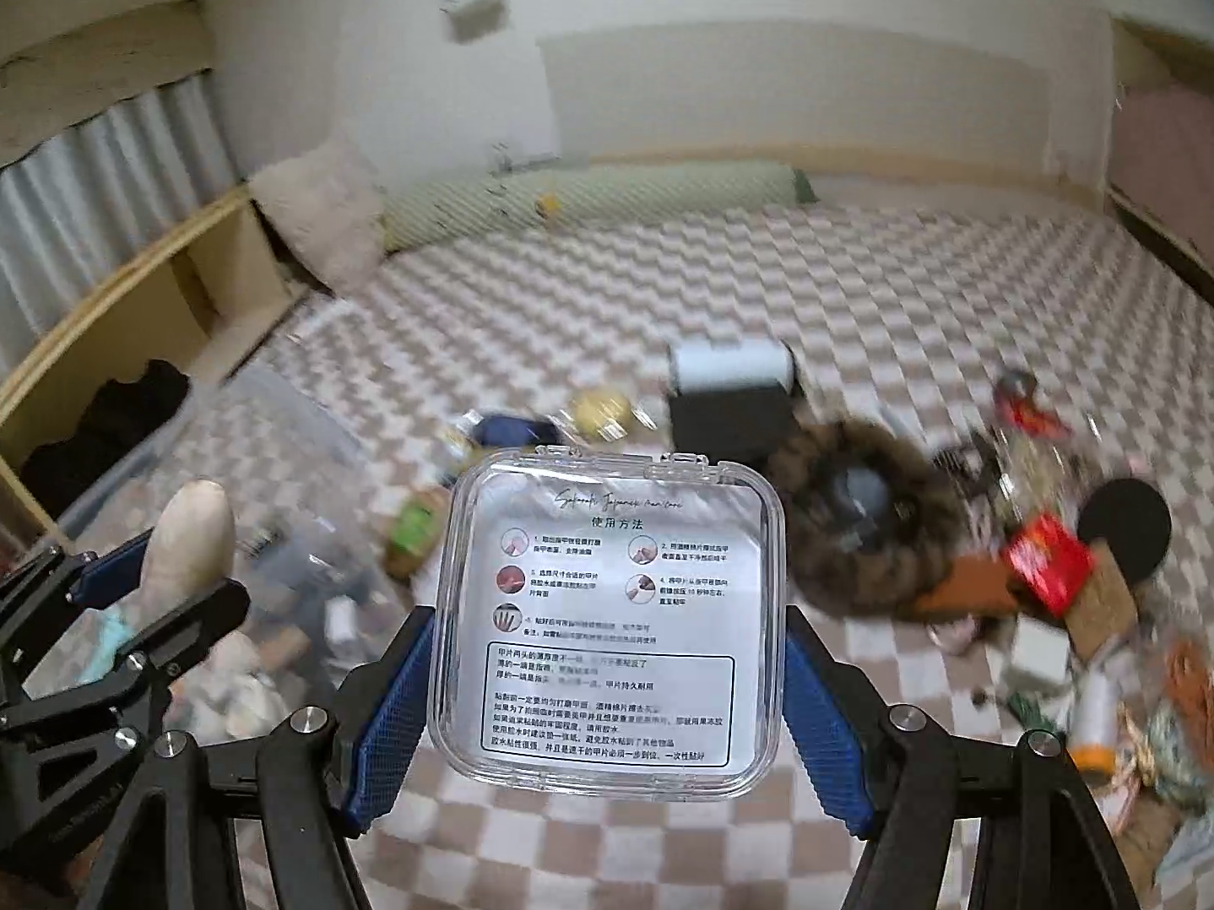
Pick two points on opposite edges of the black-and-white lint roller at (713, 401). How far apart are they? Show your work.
Actual span ≈ 11.6 cm
Edge pixels: (669, 401), (793, 401)
Span in the image = 793 − 669 = 124 px
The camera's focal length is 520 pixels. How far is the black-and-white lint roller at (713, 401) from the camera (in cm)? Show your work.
Distance from the camera = focal length × actual span ÷ span in the image = 520 × 11.6 ÷ 124 = 48.6 cm
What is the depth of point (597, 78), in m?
0.84
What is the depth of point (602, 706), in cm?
10.2
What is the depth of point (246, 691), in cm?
29.5
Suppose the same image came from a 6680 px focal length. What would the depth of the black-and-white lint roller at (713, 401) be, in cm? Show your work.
Distance from the camera = focal length × actual span ÷ span in the image = 6680 × 11.6 ÷ 124 = 624.9 cm
